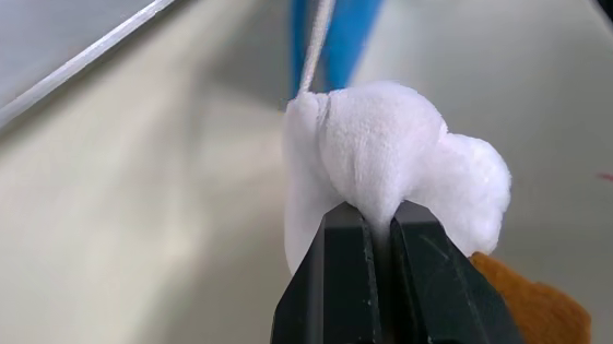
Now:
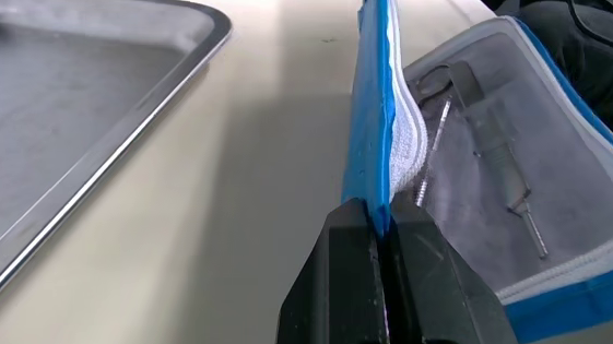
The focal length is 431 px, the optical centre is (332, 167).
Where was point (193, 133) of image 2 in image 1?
out of view
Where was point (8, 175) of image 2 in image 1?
[91, 13]
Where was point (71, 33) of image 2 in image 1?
out of view
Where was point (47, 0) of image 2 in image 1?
out of view
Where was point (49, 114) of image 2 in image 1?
out of view
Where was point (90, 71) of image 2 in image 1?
out of view
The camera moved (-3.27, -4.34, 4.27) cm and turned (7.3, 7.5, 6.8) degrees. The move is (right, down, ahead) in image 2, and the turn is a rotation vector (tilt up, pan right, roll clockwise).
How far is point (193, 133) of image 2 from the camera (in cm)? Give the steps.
Same point in image 1: out of view, so can't triangulate
Estimated depth ≈ 21.7 cm
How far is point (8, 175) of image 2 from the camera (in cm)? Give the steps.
Same point in image 1: (91, 13)
Lens distortion: too large to triangulate
Estimated depth ≈ 19.0 cm
